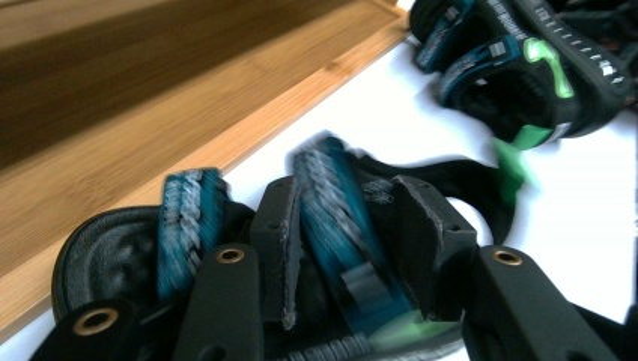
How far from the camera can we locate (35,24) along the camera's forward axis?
22.9 centimetres

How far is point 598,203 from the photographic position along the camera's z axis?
257 millimetres

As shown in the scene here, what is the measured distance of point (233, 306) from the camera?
0.183ft

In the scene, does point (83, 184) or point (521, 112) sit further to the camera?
point (521, 112)

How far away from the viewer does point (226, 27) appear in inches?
10.89

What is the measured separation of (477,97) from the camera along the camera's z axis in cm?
28.3

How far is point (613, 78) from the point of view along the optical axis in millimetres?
236

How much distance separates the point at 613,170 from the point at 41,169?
42.5 centimetres

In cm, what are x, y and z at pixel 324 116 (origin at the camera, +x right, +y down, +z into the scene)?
(0.5, -4.7, 24.4)

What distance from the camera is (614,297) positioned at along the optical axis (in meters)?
0.208

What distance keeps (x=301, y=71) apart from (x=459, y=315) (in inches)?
8.89

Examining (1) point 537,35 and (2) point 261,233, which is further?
(1) point 537,35

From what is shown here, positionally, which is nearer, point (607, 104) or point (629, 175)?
point (607, 104)

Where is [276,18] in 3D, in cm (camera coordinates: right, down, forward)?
(-3.8, -14.9, 30.0)

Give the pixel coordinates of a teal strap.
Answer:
(331, 218)

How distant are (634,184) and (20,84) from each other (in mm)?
470

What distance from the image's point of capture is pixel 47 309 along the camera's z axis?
13.8 centimetres

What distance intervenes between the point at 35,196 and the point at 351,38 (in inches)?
10.56
